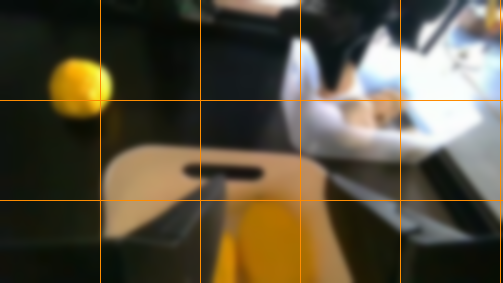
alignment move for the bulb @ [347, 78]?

9.5 cm right and 2.1 cm up

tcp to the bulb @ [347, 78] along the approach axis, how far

20.2 cm

